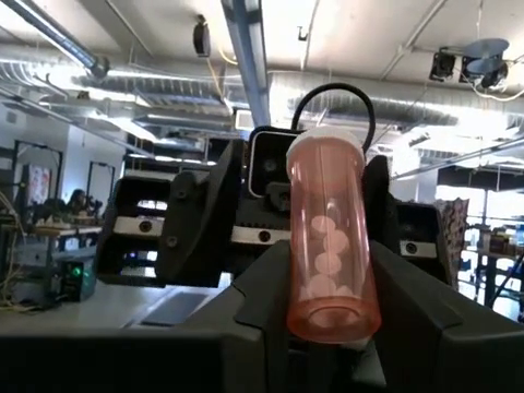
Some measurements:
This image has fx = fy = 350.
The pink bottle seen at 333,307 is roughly 21 millimeters across.
